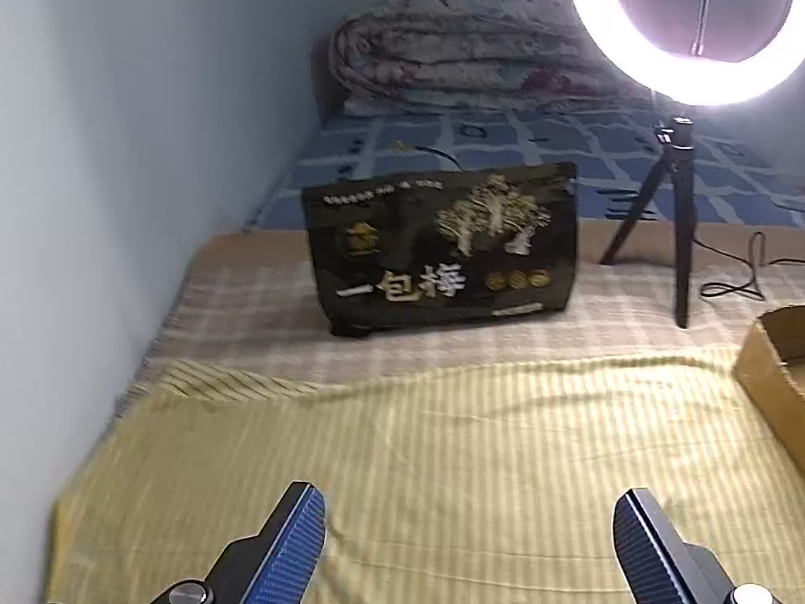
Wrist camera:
[INFO] the black gold-printed bag at x=447, y=252 major axis length: 236 mm
[INFO] distance from camera to the rolled floral quilt at x=455, y=51: 997 mm
